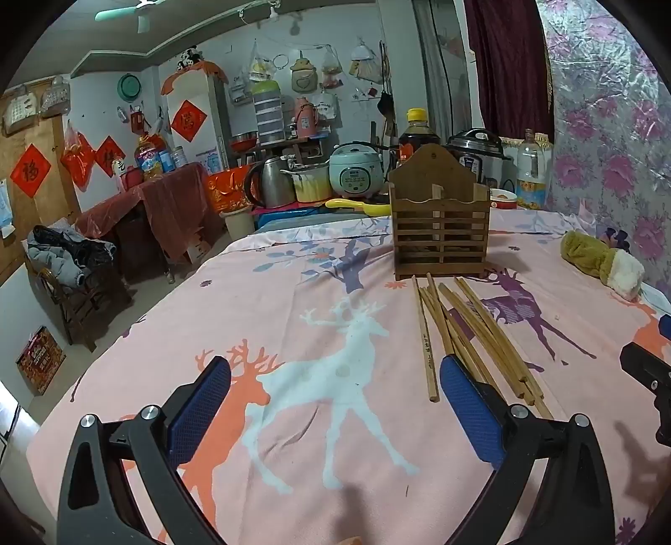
- I need to know: is the pink deer-print cloth at (293, 293) over 29 cm from the camera?
- yes
- is the slatted wooden holder at (440, 226) further away than 70 cm from cam
- no
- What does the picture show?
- An open pair of gripper jaws faces a table with a printed cloth, a wooden holder and loose wooden sticks, with kitchen appliances and bottles behind.
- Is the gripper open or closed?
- The gripper is open.
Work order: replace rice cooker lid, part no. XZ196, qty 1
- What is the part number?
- The part number is XZ196.
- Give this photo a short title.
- Cluttered Home Table with Chopsticks
- From the viewpoint of this shot, is the spot at (162, 366) under 11 cm away?
- no
